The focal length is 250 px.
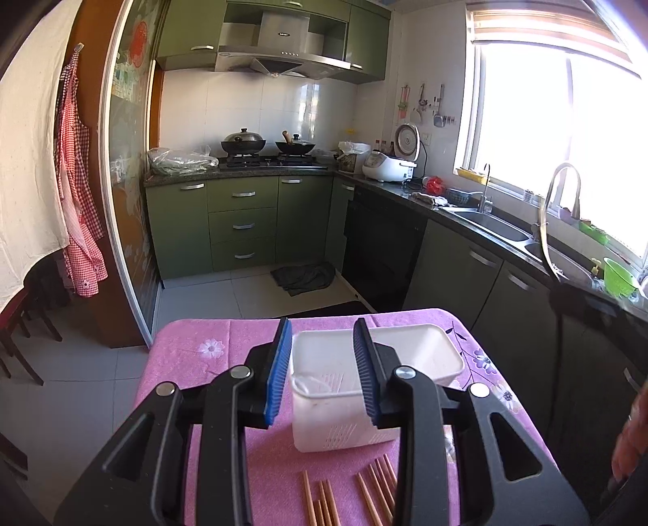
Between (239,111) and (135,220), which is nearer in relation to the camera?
(135,220)

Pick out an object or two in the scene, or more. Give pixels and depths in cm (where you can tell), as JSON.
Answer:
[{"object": "sink", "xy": [498, 227], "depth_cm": 102.4}, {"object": "white two-compartment holder", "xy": [409, 356], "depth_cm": 22.5}, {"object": "sliding glass door", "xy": [130, 202]}, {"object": "pink tablecloth", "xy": [195, 348], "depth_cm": 34.8}]

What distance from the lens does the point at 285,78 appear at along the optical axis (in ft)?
5.392

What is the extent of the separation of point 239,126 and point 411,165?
1.347 m

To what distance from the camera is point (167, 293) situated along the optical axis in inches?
60.24

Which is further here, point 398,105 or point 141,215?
point 398,105

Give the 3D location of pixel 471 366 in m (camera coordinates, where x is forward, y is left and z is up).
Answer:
(0.357, -0.265, -0.179)

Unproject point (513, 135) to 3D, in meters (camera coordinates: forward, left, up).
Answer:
(1.023, -1.173, 0.793)

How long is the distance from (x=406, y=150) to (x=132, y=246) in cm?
173.8

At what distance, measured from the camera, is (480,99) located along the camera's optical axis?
113.5 centimetres

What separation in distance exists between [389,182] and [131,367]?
1857mm

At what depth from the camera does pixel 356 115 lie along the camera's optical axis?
2.031 metres

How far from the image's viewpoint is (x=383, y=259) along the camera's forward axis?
132.2 centimetres

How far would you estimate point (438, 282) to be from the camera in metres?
1.013

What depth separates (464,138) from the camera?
4.236 ft

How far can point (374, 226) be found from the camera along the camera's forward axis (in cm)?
135.1

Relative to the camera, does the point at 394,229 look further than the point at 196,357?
Yes

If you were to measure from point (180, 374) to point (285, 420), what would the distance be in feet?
0.552
